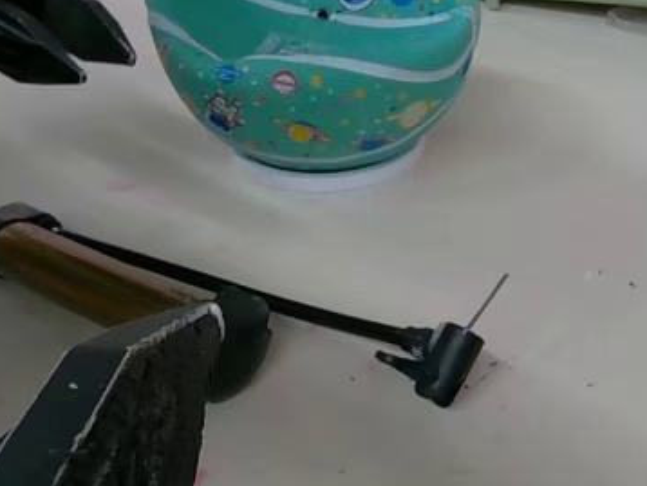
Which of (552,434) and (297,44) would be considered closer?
(552,434)

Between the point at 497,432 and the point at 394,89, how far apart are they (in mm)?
176

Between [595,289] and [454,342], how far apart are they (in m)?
0.087

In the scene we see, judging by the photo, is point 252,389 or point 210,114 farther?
point 210,114

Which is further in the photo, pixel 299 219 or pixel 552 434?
pixel 299 219

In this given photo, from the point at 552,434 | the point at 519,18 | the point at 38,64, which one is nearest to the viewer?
the point at 552,434

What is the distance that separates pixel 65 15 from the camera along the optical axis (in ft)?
1.141

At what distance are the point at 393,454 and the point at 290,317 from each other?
88 mm

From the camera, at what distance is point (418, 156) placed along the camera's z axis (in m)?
0.428

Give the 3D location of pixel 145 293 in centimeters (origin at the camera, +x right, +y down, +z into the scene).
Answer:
(-7.4, 2.2, 31.0)

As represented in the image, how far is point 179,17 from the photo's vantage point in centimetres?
38.0

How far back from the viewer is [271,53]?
35.4 centimetres

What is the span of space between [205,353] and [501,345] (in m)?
0.214

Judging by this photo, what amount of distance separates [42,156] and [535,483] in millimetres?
373

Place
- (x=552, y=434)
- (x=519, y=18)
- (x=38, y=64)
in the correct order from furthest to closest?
(x=519, y=18) > (x=38, y=64) > (x=552, y=434)

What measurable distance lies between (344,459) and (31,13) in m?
0.256

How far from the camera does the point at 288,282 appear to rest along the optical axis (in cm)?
34.0

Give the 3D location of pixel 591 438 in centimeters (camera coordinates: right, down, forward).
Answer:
(9.8, 7.1, 24.8)

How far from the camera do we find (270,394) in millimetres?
283

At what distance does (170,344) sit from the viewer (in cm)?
8.6

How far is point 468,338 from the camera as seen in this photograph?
0.868 feet

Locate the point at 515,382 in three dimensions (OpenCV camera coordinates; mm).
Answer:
(76, 55, 273)

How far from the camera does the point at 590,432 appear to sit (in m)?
0.249
